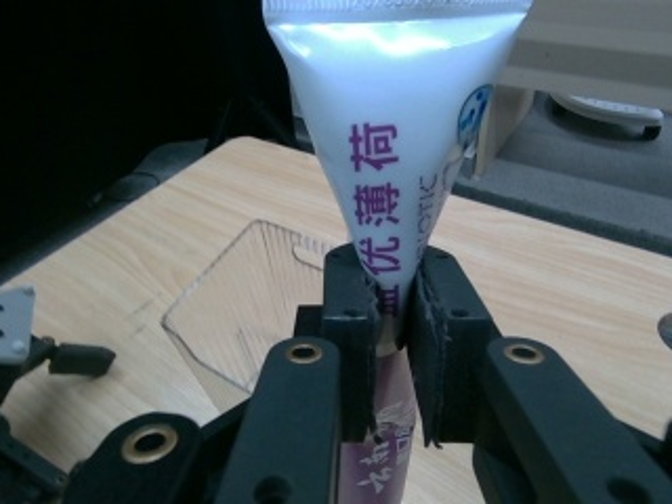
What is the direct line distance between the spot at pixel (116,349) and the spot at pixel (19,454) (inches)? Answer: About 5.0 inches.
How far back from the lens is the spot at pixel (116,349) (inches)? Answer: About 14.7 inches.
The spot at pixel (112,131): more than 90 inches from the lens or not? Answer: No.
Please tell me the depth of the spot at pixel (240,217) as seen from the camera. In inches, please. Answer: About 19.4 inches.
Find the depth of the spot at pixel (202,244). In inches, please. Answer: About 18.2 inches.
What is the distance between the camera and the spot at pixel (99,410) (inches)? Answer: About 13.1 inches.
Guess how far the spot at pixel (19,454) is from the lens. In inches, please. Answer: About 9.9 inches.
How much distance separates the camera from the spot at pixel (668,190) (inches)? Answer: About 54.2 inches.
